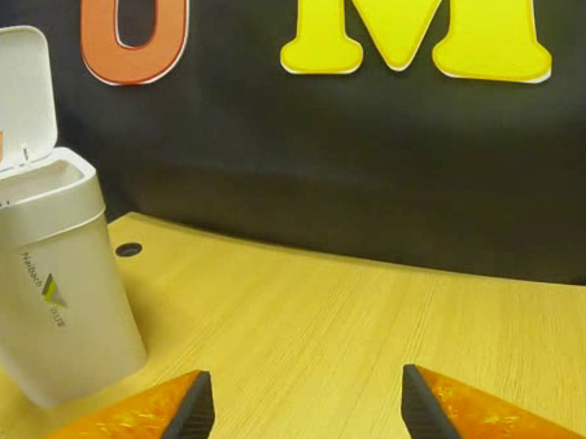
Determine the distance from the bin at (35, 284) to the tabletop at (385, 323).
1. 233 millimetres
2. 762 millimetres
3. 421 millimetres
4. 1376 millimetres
3
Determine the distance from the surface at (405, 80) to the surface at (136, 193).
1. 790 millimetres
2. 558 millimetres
2
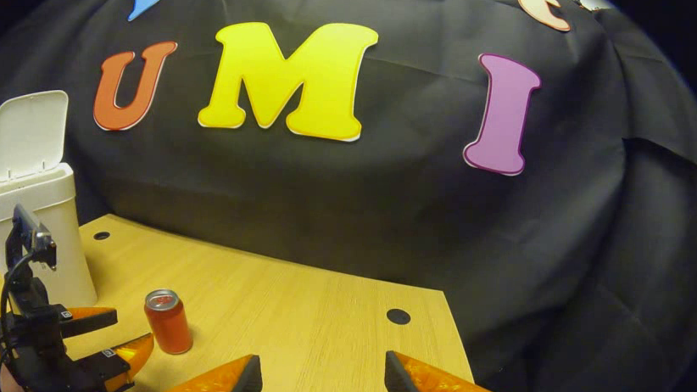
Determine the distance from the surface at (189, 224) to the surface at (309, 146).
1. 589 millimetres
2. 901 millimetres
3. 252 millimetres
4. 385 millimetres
4
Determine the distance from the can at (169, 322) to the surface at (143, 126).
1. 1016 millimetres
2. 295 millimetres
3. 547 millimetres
3
